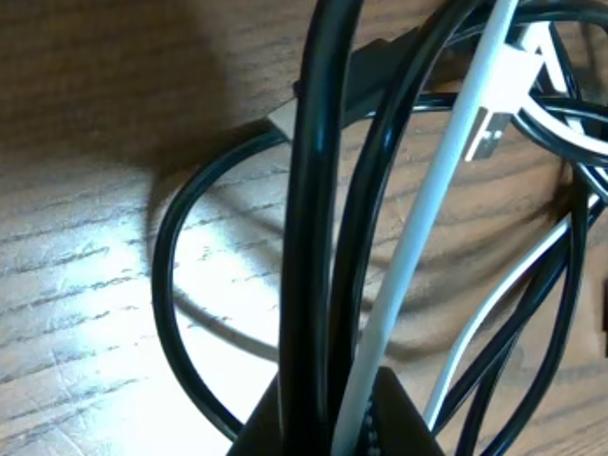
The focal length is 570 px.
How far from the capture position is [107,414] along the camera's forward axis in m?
0.144

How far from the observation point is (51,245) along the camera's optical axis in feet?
0.406

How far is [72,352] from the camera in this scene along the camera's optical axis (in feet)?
0.442

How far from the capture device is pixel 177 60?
0.385 ft

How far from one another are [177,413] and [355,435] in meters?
0.085

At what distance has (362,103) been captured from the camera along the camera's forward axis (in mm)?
126

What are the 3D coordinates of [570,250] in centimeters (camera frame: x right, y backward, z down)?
(8.1, -16.9, 0.7)

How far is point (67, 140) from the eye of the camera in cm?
11.7

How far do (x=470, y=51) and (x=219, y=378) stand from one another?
4.08 inches

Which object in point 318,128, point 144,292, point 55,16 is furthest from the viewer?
point 144,292

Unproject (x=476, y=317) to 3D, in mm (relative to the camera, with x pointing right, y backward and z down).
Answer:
(52, -170, 27)

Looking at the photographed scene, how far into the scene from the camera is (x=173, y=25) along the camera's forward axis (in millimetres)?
115

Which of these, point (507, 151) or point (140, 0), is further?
point (507, 151)

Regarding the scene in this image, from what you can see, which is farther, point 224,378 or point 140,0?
point 224,378

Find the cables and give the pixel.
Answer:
[299,198]

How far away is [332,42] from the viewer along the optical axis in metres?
0.070

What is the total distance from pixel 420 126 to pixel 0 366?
0.366ft

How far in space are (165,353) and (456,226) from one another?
0.272ft
